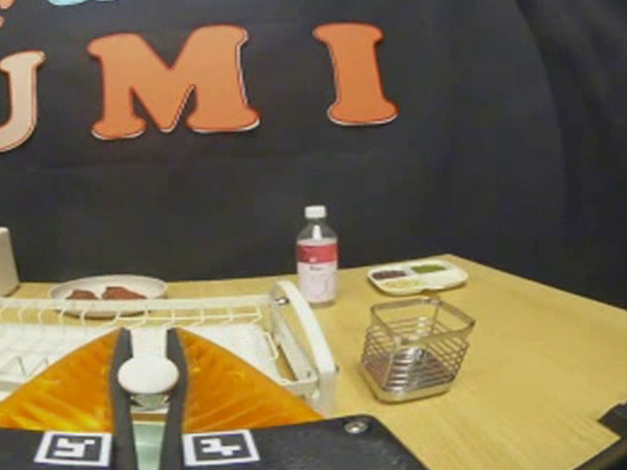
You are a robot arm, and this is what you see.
Which one is closer to the lens, the orange plate located at 56,399 or the red label located at 316,256, in this image?
[A] the red label
[B] the orange plate
Answer: B
Tell me if the point at 361,437 is beyond 5 cm from the camera.
[A] No
[B] Yes
Answer: B
How far away from the viewer does the point at 316,251 sit?
[A] 129.6 cm
[B] 65.1 cm
Answer: B
Need depth of the point at 229,240 from the camera.
[A] 28.8 cm
[B] 50.7 cm
[C] 89.4 cm
[D] 157.7 cm
Answer: C
How much larger is the depth of the point at 59,113 than that of the point at 190,410?
[A] 41.3 cm
[B] 24.8 cm
[C] 68.9 cm
Answer: C
How far is the point at 74,386 from where the picture was taken?
[A] 5.7 cm
[B] 9.2 cm
Answer: B
Depth estimate for the point at 247,83, please.
[A] 350.5 cm
[B] 219.3 cm
[C] 85.9 cm
[D] 137.2 cm
Answer: C
